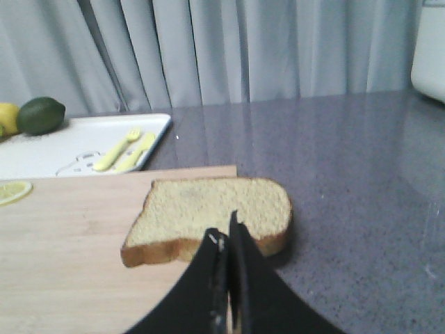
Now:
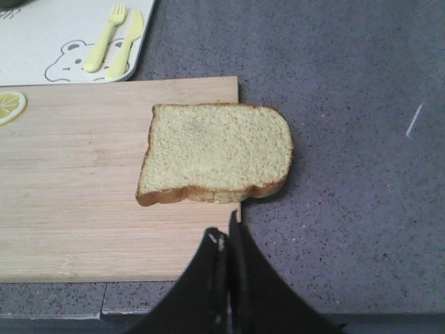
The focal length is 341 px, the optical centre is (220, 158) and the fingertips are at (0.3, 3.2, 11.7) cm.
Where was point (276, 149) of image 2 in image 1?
[274, 209]
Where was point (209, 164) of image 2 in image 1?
[204, 221]
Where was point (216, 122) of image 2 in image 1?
[213, 190]
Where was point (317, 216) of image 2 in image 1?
[326, 282]
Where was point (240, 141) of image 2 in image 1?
[237, 203]
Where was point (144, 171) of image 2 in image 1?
[134, 228]
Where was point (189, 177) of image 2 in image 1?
[181, 232]
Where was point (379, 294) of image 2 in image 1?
out of view
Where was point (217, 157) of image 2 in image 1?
[213, 215]
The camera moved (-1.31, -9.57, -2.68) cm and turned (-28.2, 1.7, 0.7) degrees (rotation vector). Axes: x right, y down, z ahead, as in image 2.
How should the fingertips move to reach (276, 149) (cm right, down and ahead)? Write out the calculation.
Same point in image 1: (274, 209)
Lens distortion: small
With the camera's turn undone = (274, 209) rotated by (28.2, -1.7, -0.7) degrees = (266, 35)
Shift in y = 35 - 149 = -114 px
Pixels from centre = 35 - 158 = -123 px
Depth = (focal length · move down - pixels from centre · move ahead) / shift = (341 · (-9.57) - (-123) · (-2.68)) / (-114) = (-3263.37 - 329.64) / (-114) = -3593.01 / (-114) = 31.5 cm
Right of the camera = (x - centre x) · depth / focal length = (276 - 220) · 31.5 / 341 = 5.2 cm
Down from the camera = (y - centre y) · depth / focal length = (149 - 158) · 31.5 / 341 = -0.8 cm
Offset = (right, down, depth) - fingertips = (5.2, -0.8, 31.5) - (0.3, 3.2, 11.7) = (4.9, -4.0, 19.8) cm
Between the fingers? no
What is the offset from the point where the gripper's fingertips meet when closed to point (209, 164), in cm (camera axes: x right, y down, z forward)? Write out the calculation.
Same point in image 1: (204, 221)
Lens distortion: small
With the camera's turn undone = (204, 221) rotated by (28.2, -1.7, -0.7) degrees = (193, 49)
Shift in y = 49 - 164 = -115 px
Pixels from centre = 49 - 158 = -109 px
Depth = (focal length · move down - pixels from centre · move ahead) / shift = (341 · (-9.57) - (-109) · (-2.68)) / (-115) = (-3263.37 - 292.12) / (-115) = -3555.49 / (-115) = 30.9 cm
Right of the camera = (x - centre x) · depth / focal length = (209 - 220) · 30.9 / 341 = -1.0 cm
Down from the camera = (y - centre y) · depth / focal length = (164 - 158) · 30.9 / 341 = 0.5 cm
Offset = (right, down, depth) - fingertips = (-1.0, 0.5, 30.9) - (0.3, 3.2, 11.7) = (-1.3, -2.7, 19.2) cm
Between the fingers? no
